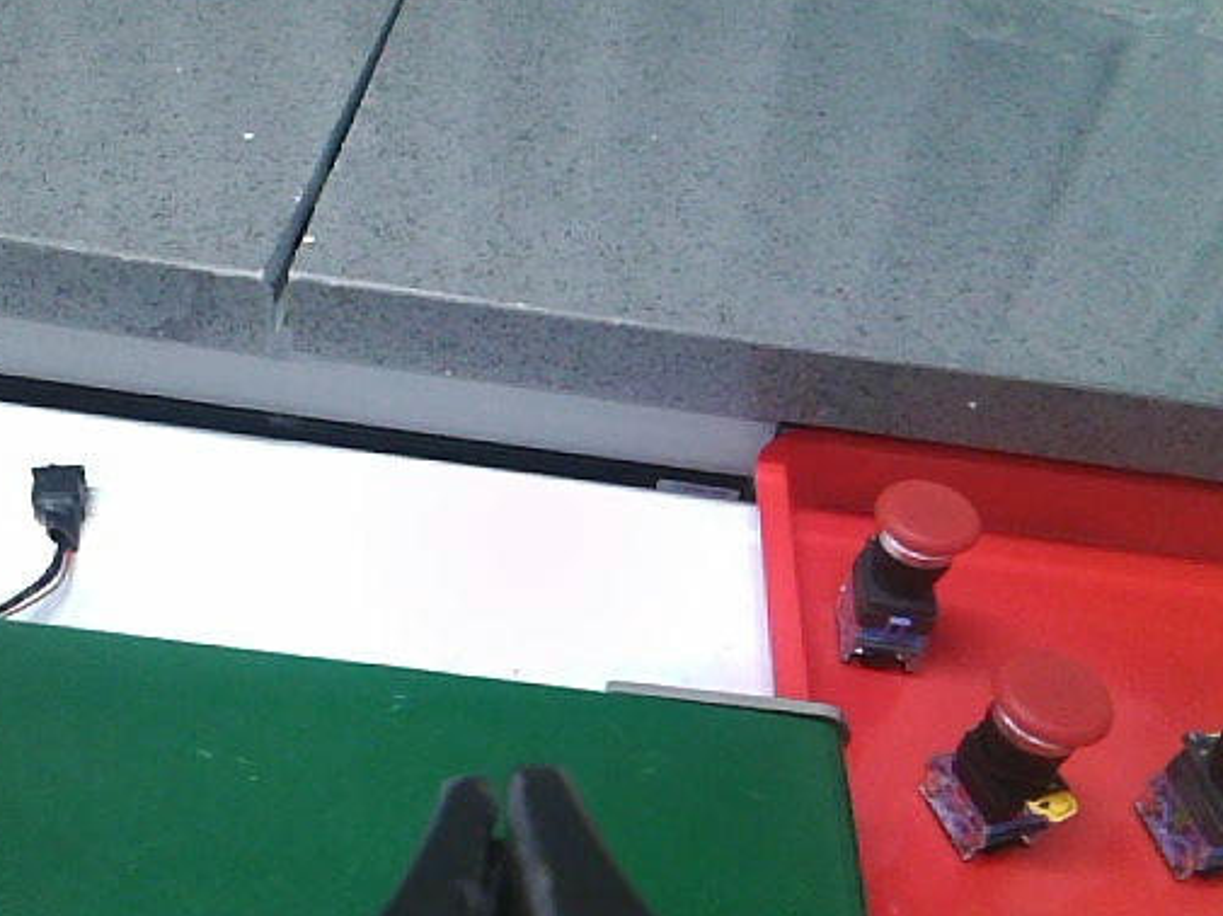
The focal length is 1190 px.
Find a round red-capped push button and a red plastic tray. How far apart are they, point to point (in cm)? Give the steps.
Round red-capped push button: at (1052, 708), depth ≈ 38.2 cm
Red plastic tray: at (1144, 575), depth ≈ 53.8 cm
Gap across the image ≈ 11.9 cm
Depth gap = 53.8 - 38.2 = 15.6 cm
Total distance = √(gap across the image² + depth gap²) = √(11.9² + 15.6²) = 19.6 cm
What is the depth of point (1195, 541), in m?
0.535
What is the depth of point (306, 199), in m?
0.525
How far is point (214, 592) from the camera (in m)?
0.487
